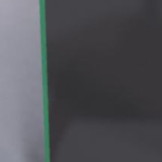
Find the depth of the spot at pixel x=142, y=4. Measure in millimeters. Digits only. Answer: 83
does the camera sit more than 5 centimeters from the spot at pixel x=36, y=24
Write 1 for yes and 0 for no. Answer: 1
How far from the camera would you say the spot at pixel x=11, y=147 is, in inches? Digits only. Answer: 4.7
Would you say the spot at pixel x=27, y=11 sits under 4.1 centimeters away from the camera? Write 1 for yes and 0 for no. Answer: 0
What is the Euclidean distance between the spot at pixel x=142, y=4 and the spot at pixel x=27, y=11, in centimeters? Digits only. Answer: 3.4
